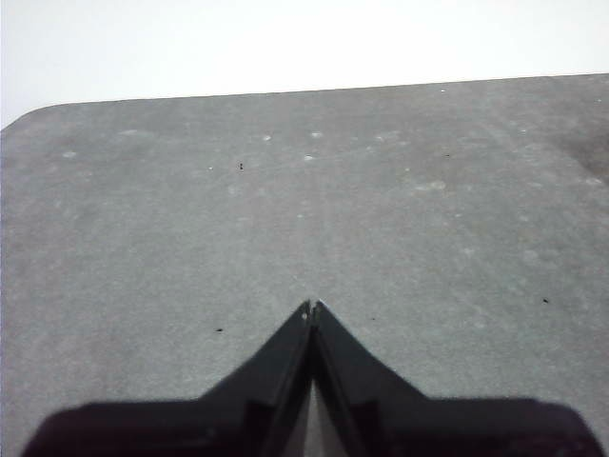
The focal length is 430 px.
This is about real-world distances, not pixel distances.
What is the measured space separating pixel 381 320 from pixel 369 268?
5.4cm

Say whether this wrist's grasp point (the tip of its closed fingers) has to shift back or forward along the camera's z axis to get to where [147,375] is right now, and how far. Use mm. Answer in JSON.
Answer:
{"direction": "forward", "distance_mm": 117}

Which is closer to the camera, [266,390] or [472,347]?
[266,390]

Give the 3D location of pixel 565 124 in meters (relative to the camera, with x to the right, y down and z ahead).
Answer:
(0.323, -0.134, 0.553)

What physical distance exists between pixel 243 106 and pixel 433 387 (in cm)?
52.3

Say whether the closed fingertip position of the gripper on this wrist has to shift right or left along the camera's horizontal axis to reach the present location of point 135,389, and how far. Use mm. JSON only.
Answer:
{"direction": "left", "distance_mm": 98}

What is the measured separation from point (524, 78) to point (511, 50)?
5.4 cm

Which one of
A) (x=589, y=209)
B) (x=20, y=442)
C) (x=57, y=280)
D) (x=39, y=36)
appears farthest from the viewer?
(x=39, y=36)

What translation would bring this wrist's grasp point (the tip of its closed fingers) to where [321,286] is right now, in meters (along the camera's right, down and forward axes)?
(0.007, 0.014, 0.177)

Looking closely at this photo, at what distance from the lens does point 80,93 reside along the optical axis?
0.681 metres

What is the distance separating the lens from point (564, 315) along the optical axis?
280mm

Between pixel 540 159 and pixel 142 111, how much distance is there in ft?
1.761

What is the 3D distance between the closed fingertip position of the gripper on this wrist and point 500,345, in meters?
0.177

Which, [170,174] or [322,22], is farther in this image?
[322,22]

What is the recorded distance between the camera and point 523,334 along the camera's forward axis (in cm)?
26.8

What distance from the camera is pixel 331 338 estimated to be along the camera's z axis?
10.5 centimetres

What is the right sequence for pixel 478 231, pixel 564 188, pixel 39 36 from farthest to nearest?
1. pixel 39 36
2. pixel 564 188
3. pixel 478 231

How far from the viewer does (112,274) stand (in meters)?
0.327

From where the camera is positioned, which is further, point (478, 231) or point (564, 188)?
point (564, 188)

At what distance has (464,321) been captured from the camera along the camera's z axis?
0.911ft

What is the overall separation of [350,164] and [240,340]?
265mm

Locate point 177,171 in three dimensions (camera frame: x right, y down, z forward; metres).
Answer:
(-0.146, -0.062, 0.472)

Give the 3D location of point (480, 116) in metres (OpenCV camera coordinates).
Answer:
(0.227, -0.152, 0.586)

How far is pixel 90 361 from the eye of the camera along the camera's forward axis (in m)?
0.259

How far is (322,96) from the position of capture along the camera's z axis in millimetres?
680

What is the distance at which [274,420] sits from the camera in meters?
0.075

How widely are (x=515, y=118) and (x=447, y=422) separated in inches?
23.76
